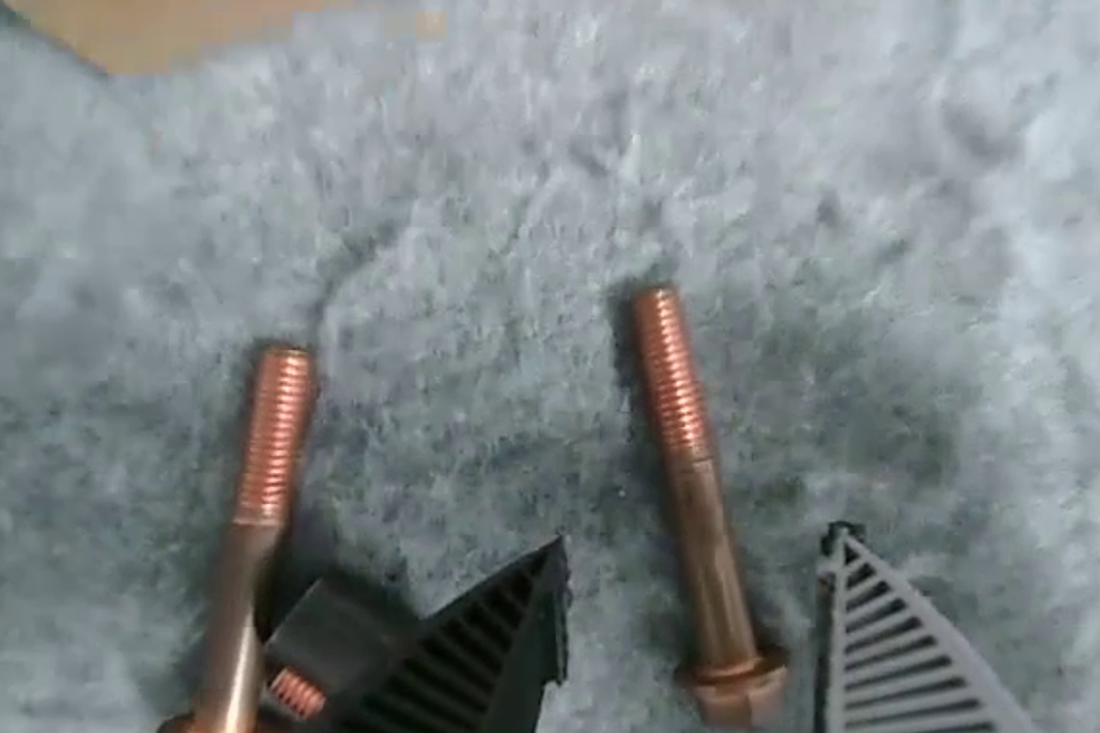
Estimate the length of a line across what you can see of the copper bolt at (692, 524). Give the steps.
Actual size ≈ 7.0 cm
Opposite edges: (632, 323), (752, 725)
Size in pixels = √((752 − 632)² + (725 − 323)²) = 420 px
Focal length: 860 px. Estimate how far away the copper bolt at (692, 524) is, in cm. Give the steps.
Depth = focal length × actual size / size in pixels = 860 × 7.0 / 420 = 14.3 cm
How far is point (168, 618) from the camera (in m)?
0.147
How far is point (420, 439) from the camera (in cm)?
14.9
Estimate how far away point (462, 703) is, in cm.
10.0
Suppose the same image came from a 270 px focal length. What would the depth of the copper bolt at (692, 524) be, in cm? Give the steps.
Depth = focal length × actual size / size in pixels = 270 × 7.0 / 420 = 4.5 cm
